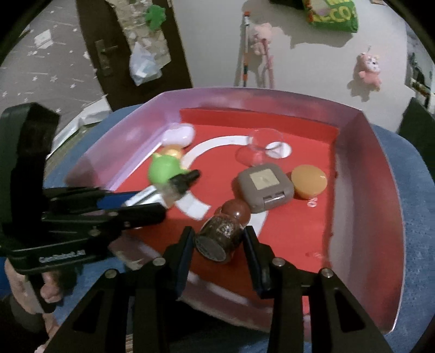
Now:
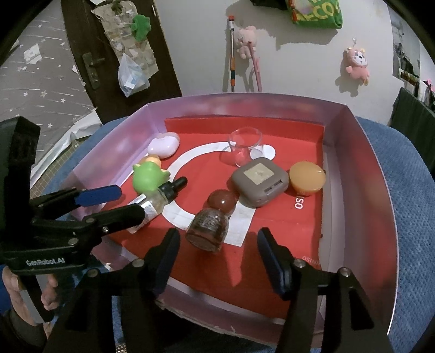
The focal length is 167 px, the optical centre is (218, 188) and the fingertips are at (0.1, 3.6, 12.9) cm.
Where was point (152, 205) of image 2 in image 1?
[163, 199]
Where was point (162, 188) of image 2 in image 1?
[174, 180]
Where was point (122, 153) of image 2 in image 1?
[133, 142]
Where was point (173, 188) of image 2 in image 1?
[185, 181]
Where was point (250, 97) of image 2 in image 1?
[265, 94]
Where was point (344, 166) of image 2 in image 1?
[355, 169]
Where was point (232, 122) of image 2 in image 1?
[247, 116]
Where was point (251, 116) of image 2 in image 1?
[266, 112]
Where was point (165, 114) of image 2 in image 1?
[180, 104]
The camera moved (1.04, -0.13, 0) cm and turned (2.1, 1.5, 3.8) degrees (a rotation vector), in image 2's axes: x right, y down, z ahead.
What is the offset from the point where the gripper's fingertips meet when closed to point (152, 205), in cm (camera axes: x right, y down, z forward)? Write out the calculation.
Same point in image 1: (163, 199)
Lens distortion: too large to triangulate
Depth by eye: about 15.5 cm
Right of the camera: about -6.4 cm
Down from the camera: about 1.7 cm
Offset = (right, down, depth) - fingertips = (-6.4, 1.7, 15.5) - (0.1, 3.6, 12.9) = (-6.5, -1.9, 2.6) cm
Between the fingers? no
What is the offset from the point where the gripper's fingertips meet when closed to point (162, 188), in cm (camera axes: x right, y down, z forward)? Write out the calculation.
Same point in image 1: (174, 180)
Lens distortion: small
With the camera's turn undone = (174, 180) rotated by (-2.1, -1.5, -3.8) degrees = (169, 189)
Shift in x = 169 - 162 = 7 px, too small to triangulate
Depth by eye: about 16.8 cm
Right of the camera: about -5.8 cm
Down from the camera: about 0.0 cm
Offset = (right, down, depth) - fingertips = (-5.8, 0.0, 16.8) - (0.1, 3.6, 12.9) = (-5.9, -3.6, 3.9) cm
Between the fingers? no
